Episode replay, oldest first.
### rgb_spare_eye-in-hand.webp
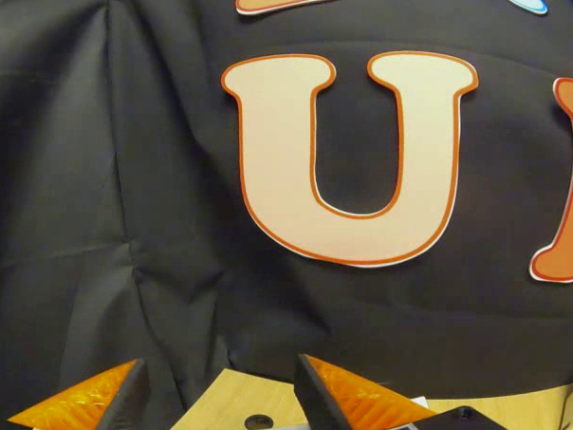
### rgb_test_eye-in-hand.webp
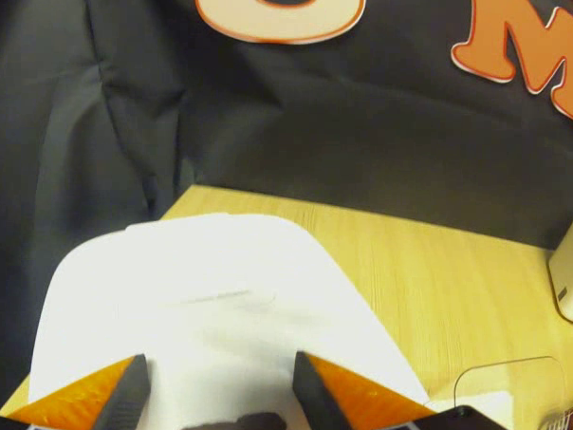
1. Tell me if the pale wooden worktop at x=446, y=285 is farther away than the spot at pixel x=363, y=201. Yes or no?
no
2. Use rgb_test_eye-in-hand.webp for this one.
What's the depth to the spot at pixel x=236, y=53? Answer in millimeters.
498
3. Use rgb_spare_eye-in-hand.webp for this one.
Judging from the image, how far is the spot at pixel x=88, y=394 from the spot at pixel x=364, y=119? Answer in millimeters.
410
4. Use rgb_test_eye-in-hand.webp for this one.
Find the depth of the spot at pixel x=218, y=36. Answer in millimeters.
483
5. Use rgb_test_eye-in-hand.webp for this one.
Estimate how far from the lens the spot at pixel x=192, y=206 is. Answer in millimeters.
658
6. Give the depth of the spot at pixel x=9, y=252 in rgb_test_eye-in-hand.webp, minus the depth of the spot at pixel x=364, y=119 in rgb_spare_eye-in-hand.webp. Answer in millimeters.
78
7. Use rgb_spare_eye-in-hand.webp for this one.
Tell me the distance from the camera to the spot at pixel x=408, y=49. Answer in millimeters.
323
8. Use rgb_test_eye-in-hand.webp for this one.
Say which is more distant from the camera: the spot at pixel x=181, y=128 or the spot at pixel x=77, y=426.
spot at pixel x=181, y=128
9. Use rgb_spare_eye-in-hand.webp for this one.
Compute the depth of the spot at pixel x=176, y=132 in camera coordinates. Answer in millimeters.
564
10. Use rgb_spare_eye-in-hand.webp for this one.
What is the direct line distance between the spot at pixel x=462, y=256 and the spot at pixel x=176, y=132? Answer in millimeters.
560
